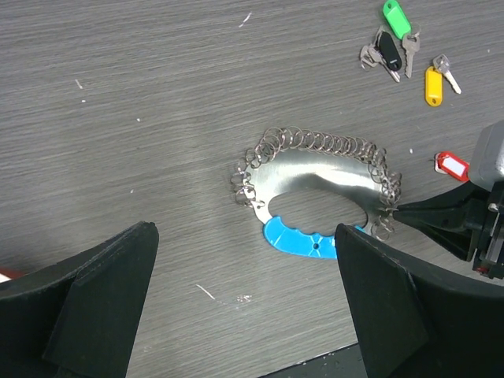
(1) Reading the photo row by row from the top, which of the green-tagged key at pixel x=392, y=12 or the red-tagged key at pixel x=449, y=163 would you reach first?
Solution: The green-tagged key.
(2) Scanning upward from the bottom edge of the image, which of the yellow-tagged key at pixel x=433, y=76 or the red-tagged key at pixel x=449, y=163 do you hit first?
Solution: The red-tagged key.
